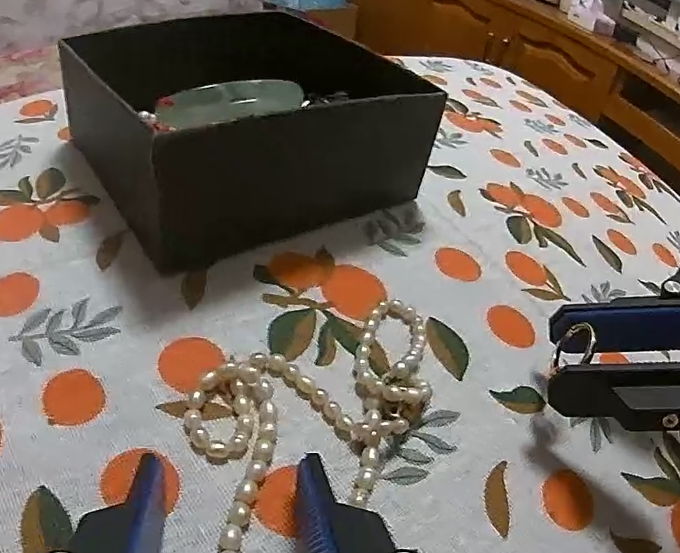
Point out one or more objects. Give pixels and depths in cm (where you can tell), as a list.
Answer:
- pearl necklace (316, 391)
- black box (257, 135): 15.5 cm
- cluttered wooden sideboard (521, 11): 131.4 cm

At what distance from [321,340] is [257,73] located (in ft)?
0.589

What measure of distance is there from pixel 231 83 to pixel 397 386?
0.188 meters

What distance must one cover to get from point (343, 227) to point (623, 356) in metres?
0.132

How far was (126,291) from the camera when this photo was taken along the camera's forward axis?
6.43 inches

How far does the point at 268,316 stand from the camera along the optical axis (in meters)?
0.168

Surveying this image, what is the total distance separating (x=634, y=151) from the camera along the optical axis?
49.39 inches

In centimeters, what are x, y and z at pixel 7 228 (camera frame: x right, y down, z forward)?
(-13.3, -2.4, 17.5)

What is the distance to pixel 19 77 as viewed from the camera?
948mm

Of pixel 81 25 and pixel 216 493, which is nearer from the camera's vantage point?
pixel 216 493

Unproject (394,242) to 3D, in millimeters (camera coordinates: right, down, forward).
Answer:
(23, -14, 212)

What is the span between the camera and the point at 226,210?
0.551ft

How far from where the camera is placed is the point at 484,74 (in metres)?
0.439

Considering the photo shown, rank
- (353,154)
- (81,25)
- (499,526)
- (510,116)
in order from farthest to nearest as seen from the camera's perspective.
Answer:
1. (81,25)
2. (510,116)
3. (353,154)
4. (499,526)

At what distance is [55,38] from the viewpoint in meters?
1.626

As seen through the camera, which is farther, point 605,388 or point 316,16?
point 316,16

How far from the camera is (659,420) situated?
0.389 ft
